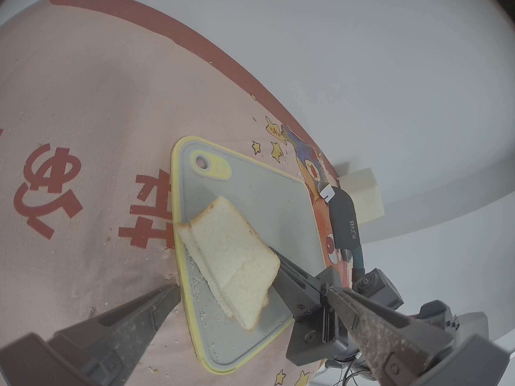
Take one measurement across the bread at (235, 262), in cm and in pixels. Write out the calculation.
Physical size ≈ 4.8 cm
Edges: (206, 281), (265, 244)
Size in pixels = √((265 − 206)² + (281 − 244)²) = 70 px
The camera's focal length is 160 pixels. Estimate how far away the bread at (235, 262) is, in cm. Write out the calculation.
Distance = focal length × physical size ÷ size in pixels = 160 × 4.8 ÷ 70 = 11.0 cm
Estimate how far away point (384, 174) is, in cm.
76.3
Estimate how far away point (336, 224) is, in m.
0.356
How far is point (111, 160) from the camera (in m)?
0.083
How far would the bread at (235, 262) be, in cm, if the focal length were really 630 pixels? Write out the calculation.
Distance = focal length × physical size ÷ size in pixels = 630 × 4.8 ÷ 70 = 43.2 cm
